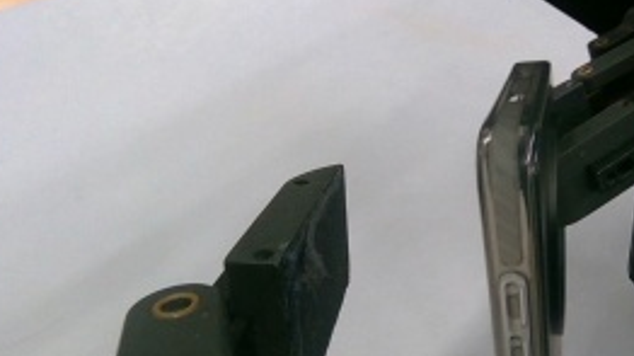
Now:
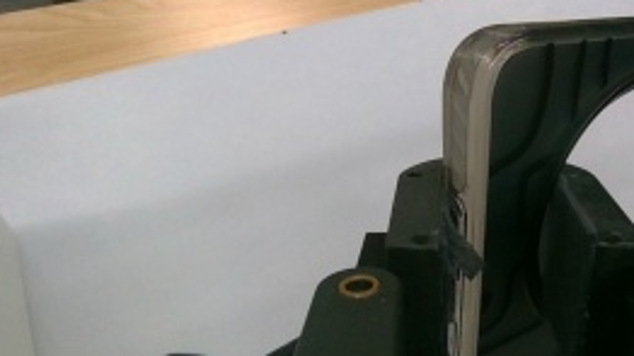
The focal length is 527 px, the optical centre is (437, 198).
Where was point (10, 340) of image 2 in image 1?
out of view
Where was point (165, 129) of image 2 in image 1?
out of view
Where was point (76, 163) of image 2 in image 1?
out of view
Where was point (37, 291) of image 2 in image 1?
out of view
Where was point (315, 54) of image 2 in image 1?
out of view
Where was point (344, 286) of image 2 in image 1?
on the gripper
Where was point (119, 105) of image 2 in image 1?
out of view
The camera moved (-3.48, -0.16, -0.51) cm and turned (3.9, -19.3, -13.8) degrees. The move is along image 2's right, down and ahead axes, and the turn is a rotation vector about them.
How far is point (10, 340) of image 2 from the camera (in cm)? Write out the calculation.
Same point in image 1: out of view, so can't triangulate
Estimated depth ≈ 19.6 cm
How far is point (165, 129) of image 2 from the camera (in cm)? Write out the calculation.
Same point in image 1: out of view, so can't triangulate
Estimated depth ≈ 29.9 cm
